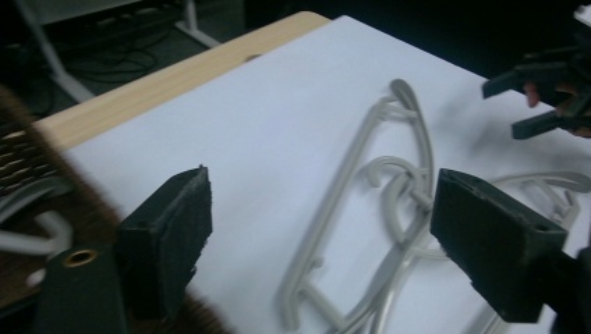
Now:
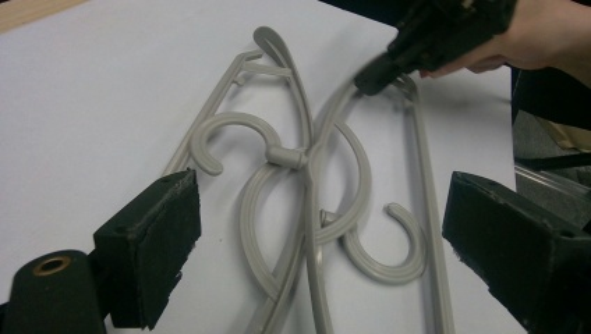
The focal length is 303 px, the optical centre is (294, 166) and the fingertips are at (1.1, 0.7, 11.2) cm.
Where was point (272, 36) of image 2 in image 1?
[404, 86]
